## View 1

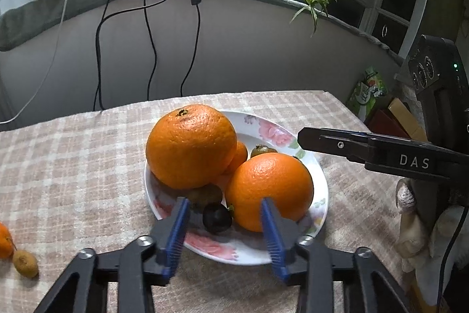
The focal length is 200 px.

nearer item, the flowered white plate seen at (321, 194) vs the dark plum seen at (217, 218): the dark plum
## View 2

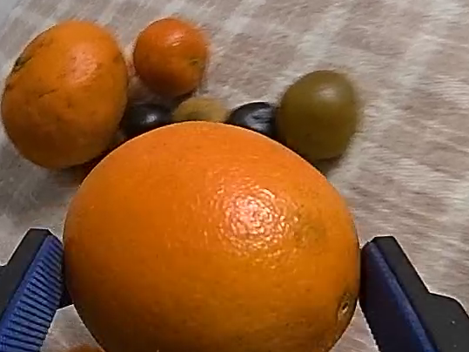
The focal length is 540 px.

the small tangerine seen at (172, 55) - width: 4 cm
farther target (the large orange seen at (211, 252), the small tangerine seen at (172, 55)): the small tangerine
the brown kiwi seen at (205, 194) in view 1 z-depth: 17 cm
